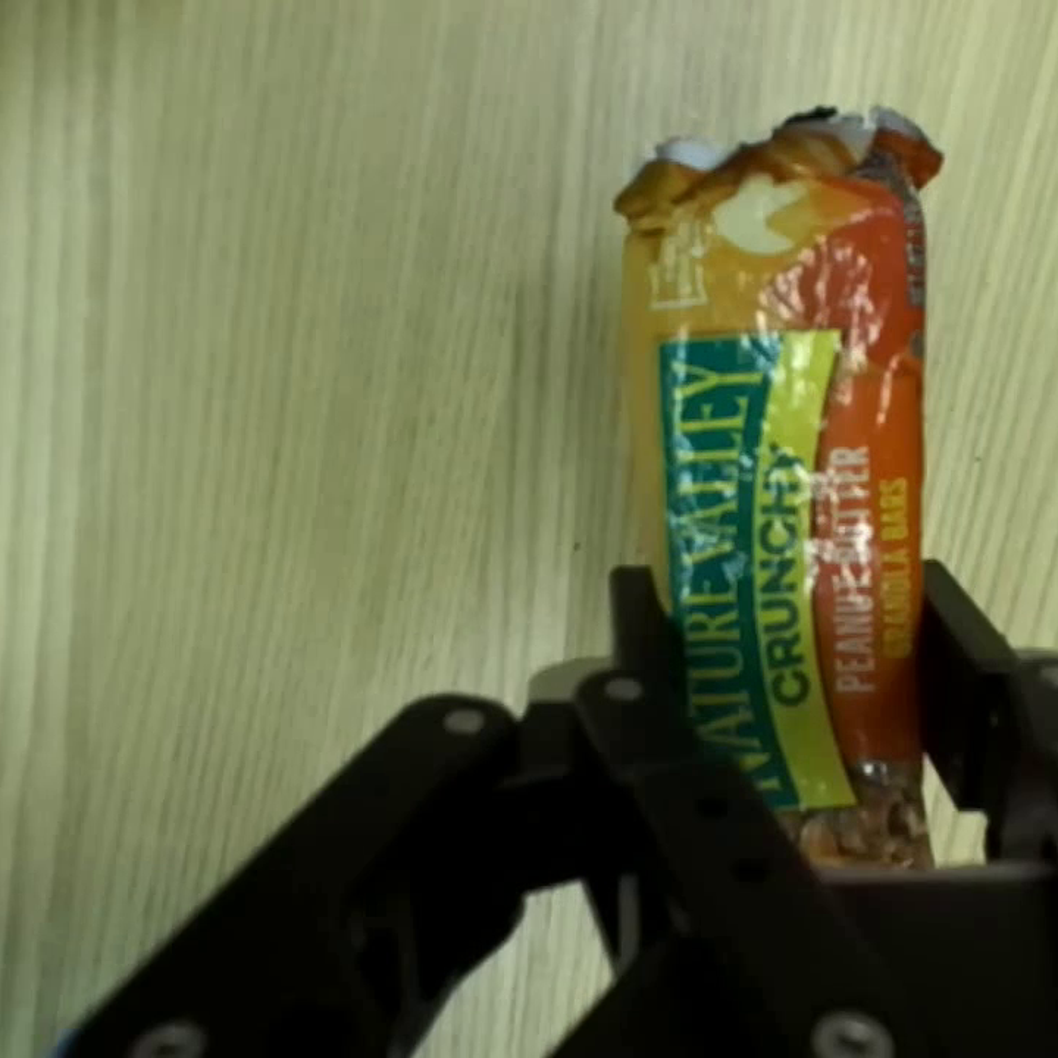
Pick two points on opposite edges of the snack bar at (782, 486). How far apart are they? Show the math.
True span: about 4.0 cm
Opposite edges: (632, 484), (922, 488)
Span in pixels = sqrt((922 - 632)^2 + (488 - 484)^2) = 290 px
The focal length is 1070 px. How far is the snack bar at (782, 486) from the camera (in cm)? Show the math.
Depth = focal length * true span / span in pixels = 1070 * 4.0 / 290 = 14.8 cm
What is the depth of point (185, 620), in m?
0.226
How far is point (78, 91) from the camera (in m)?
0.204
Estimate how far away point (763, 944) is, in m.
0.077
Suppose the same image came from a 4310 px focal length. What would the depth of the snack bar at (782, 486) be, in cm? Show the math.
Depth = focal length * true span / span in pixels = 4310 * 4.0 / 290 = 59.4 cm
